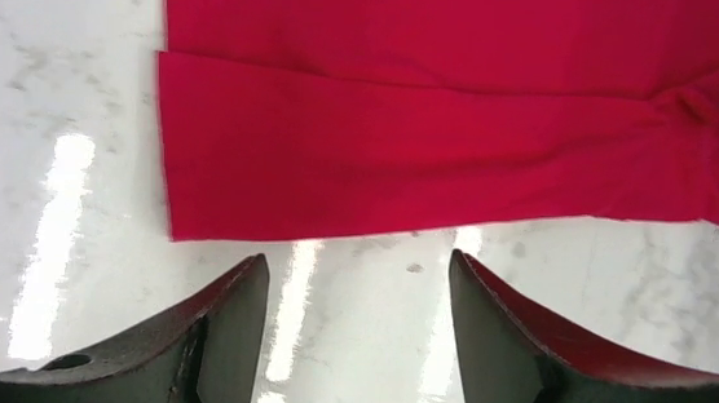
Q1. Forward distance along the gripper's axis, fingertips to the cloth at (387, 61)?
A1. 0.208 m.

Q2. In this wrist-cam shot, is the cloth on the left or the right side of the fingers?
A2. Right.

